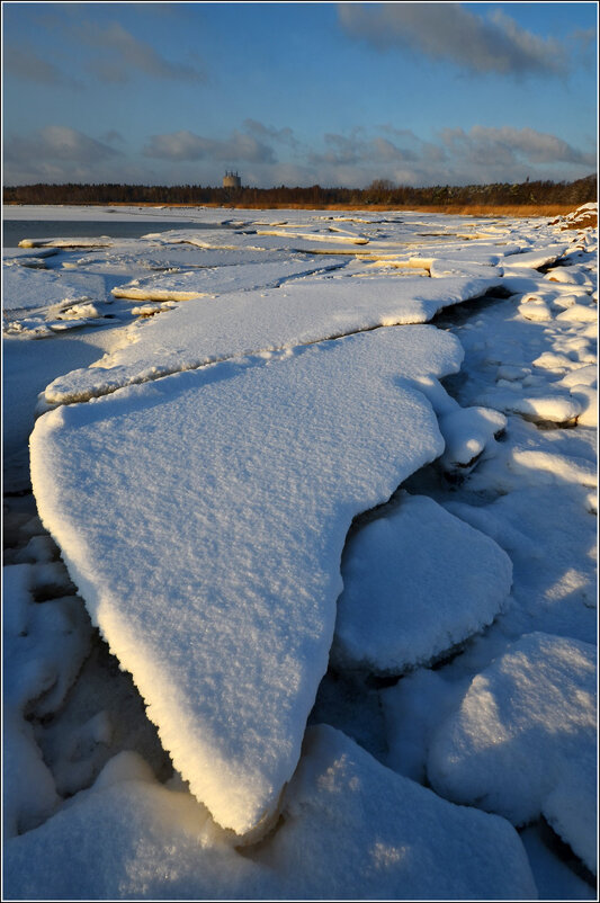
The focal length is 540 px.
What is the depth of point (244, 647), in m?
1.114
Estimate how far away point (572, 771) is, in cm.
110.0
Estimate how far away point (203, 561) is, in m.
1.178
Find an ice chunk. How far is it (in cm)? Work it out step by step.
Pixel: (233, 535)
Edge pixels: (166, 747), (301, 350)
Size in the image = √((301 − 166)² + (747 − 350)²) = 419 px
Actual size ≈ 95.0 cm
Distance from the camera = focal length × actual size / size in the image = 540 × 95.0 / 419 = 122.4 cm
